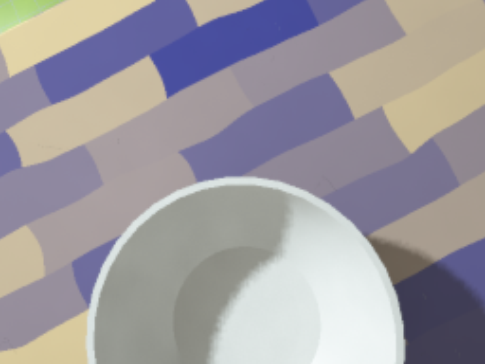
Tell me how far into the scene the bowl at (251, 322) sits, measured from the camera.
Options: 22.4 in | 2.4 in | 5.1 in | 10.7 in
10.7 in
How far from the spot at (459, 101) is the bowl at (251, 322)?
Options: 1.3 in | 11.1 in | 5.4 in | 2.6 in
5.4 in
What's the distance between the spot at (273, 154) and the spot at (313, 177) (inches)?
0.8 in
How far away does the spot at (313, 177) sit from the point where this was shot?
Options: 17.3 in | 11.0 in
11.0 in
What's the camera's distance to the spot at (470, 181)?
Options: 10.8 in | 16.7 in | 7.0 in | 4.5 in
10.8 in
Has the spot at (273, 154) got more than 4.7 in of space between it and the camera?
Options: No | Yes
Yes
What is the distance between the spot at (470, 181) and the spot at (345, 166), measured point to point?
Options: 2.2 in | 3.3 in
2.2 in
